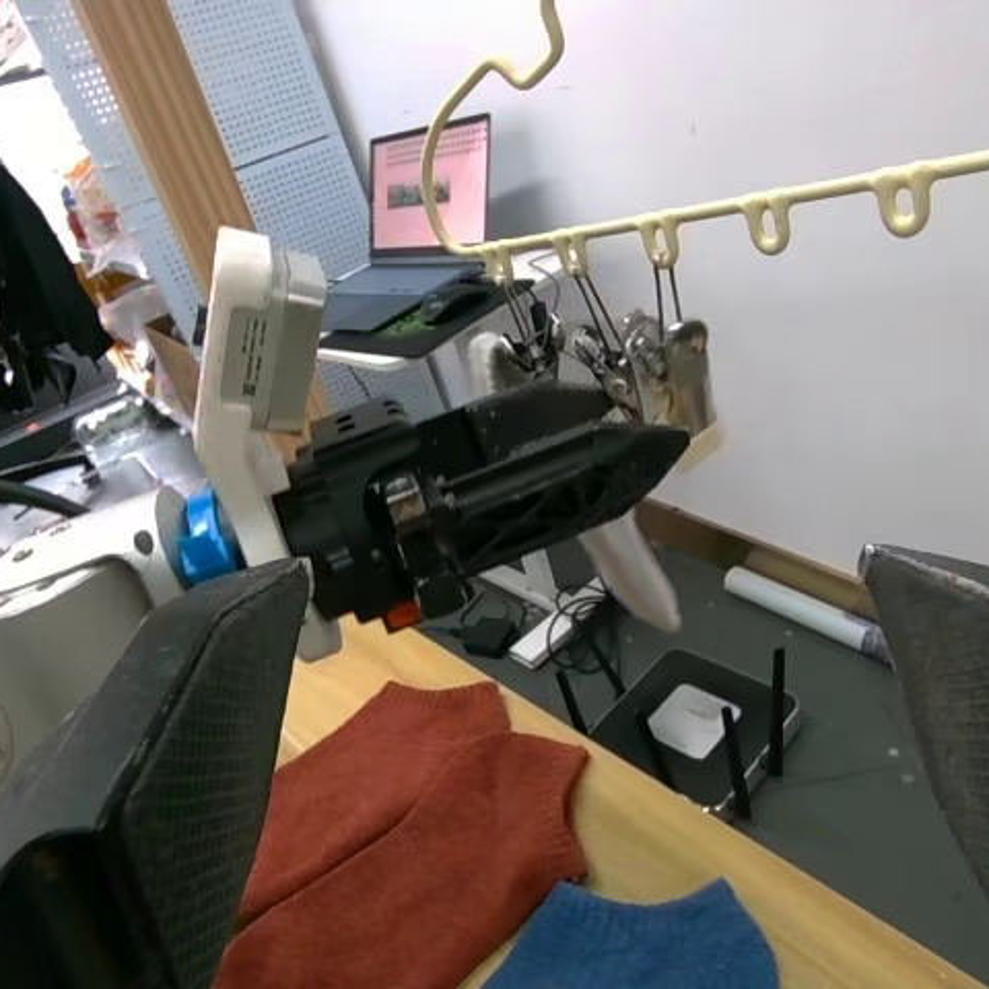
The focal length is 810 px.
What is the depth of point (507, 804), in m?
0.372
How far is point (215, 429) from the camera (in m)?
0.197
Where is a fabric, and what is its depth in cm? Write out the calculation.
Location: (586, 942)
Opposite edges: (522, 934), (761, 934)
Apparent size = 761 - 522 = 239 px
Physical size ≈ 9.2 cm
Depth = focal length × physical size / apparent size = 810 × 9.2 / 239 = 31.2 cm
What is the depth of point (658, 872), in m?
0.331
